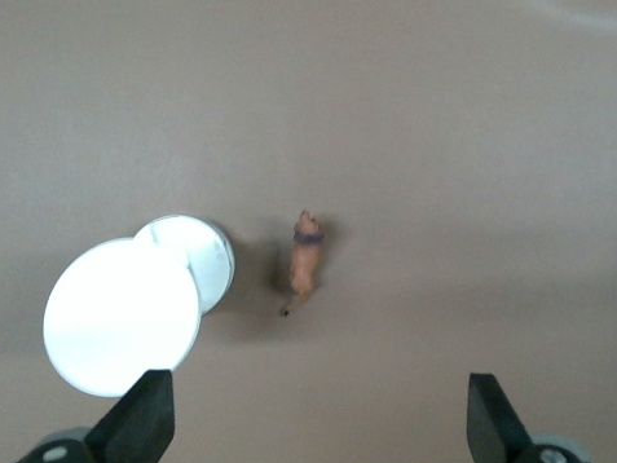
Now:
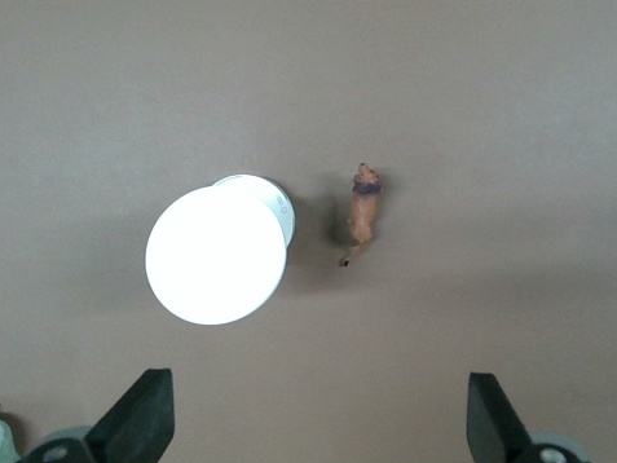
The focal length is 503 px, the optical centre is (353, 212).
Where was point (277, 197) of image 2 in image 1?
[214, 241]
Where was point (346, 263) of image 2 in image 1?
[286, 313]
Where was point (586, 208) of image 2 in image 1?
[539, 264]
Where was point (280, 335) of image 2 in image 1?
[213, 386]
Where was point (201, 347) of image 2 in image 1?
hidden
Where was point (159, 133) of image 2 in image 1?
[94, 168]
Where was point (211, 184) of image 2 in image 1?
[146, 223]
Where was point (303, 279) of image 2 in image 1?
[241, 328]
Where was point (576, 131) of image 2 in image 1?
[531, 183]
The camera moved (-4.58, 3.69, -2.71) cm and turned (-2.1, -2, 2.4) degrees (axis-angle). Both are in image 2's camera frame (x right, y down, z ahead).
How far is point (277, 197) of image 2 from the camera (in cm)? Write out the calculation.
Match in image 1: (214, 241)
Lens distortion: small
With the camera's turn undone = (214, 241) rotated by (2.1, 2, -2.4) degrees = (234, 228)
Shift in x = 234 - 277 = -43 px
Pixels from centre = 234 - 353 = -119 px
Depth = (focal length * move right - pixels from centre * move ahead) / shift = (503 * (-4.58) - (-119) * (-2.71)) / (-43) = (-2303.74 - 322.49) / (-43) = -2626.23 / (-43) = 61.1 cm
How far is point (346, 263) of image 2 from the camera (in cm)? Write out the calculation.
Match in image 1: (286, 313)
Lens distortion: small
With the camera's turn undone = (286, 313) rotated by (2.1, 2, -2.4) degrees = (308, 296)
Shift in x = 308 - 346 = -38 px
Pixels from centre = 308 - 353 = -45 px
Depth = (focal length * move right - pixels from centre * move ahead) / shift = (503 * (-4.58) - (-45) * (-2.71)) / (-38) = (-2303.74 - 121.95) / (-38) = -2425.69 / (-38) = 63.8 cm
